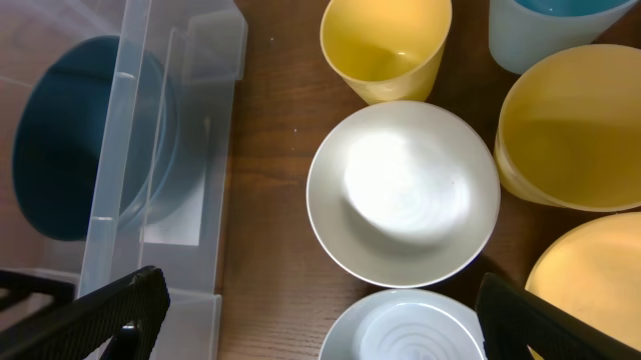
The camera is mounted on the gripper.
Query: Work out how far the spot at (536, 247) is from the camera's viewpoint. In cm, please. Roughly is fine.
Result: 21 centimeters
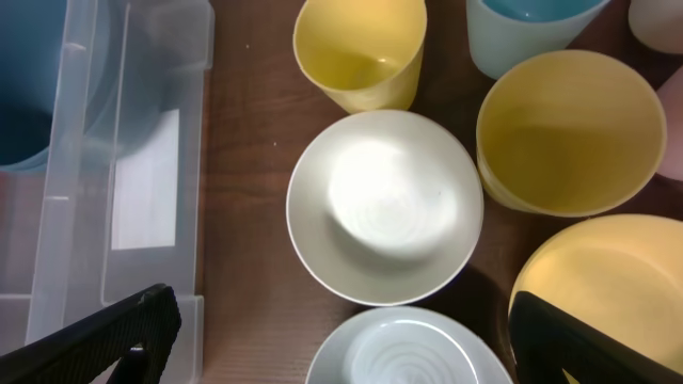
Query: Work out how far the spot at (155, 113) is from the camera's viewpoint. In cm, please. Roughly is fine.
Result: 32 centimeters
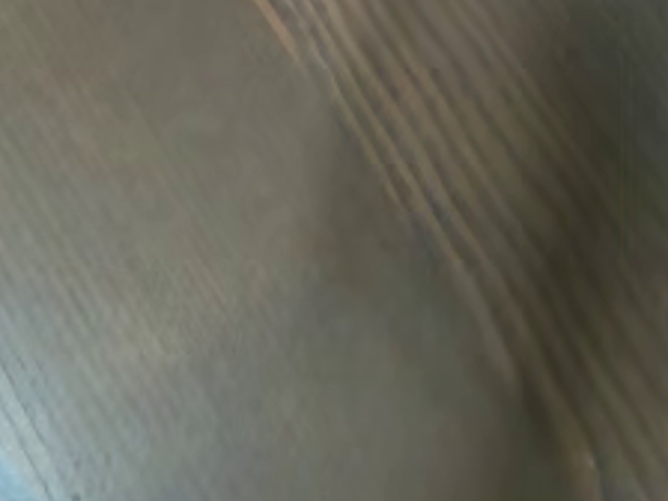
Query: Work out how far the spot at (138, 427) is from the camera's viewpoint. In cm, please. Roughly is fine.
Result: 37 centimeters
